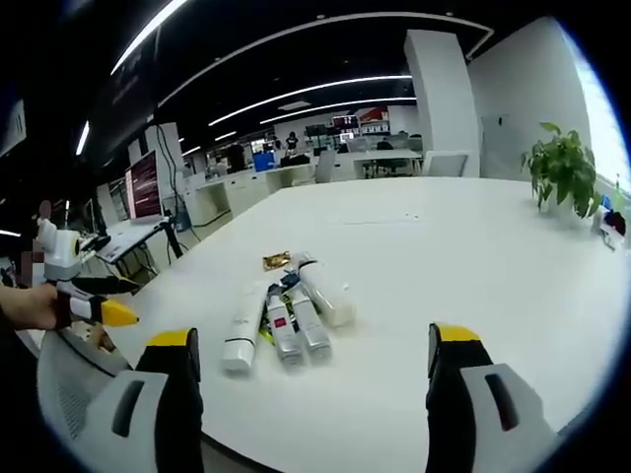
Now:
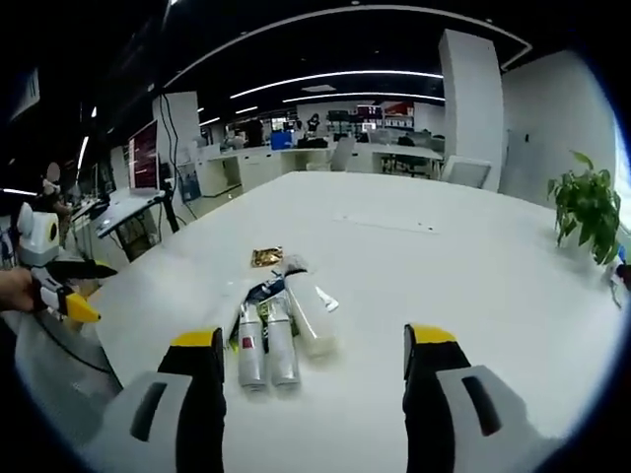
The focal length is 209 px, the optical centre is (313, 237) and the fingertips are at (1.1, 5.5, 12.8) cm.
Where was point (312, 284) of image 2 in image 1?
[324, 271]
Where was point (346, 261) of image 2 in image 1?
[348, 254]
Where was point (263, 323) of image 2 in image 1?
[288, 308]
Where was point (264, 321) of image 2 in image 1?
[288, 307]
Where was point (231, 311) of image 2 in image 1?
[257, 304]
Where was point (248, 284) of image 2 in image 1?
[266, 283]
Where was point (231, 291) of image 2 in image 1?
[252, 289]
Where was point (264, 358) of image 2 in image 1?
[296, 332]
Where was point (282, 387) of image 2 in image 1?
[316, 354]
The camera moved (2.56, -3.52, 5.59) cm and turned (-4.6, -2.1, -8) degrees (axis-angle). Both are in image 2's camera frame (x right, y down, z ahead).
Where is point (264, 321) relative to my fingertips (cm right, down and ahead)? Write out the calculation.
Match in image 1: (288, 307)
Lens distortion: too large to triangulate
Estimated depth ≈ 24.6 cm
Right of the camera ≈ -6.2 cm
Down from the camera ≈ 10.8 cm
From the fingertips = (right, down, depth) − fingertips = (-6.2, 10.8, 24.6) − (1.1, 5.5, 12.8) = (-7.3, 5.3, 11.8) cm
Would closing now pinch that exact spot? no
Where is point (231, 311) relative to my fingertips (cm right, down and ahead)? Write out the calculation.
Match in image 1: (257, 304)
Lens distortion: too large to triangulate
Estimated depth ≈ 26.4 cm
Right of the camera ≈ -11.5 cm
Down from the camera ≈ 10.5 cm
From the fingertips = (right, down, depth) − fingertips = (-11.5, 10.5, 26.4) − (1.1, 5.5, 12.8) = (-12.6, 5.0, 13.6) cm
Would closing now pinch that exact spot? no
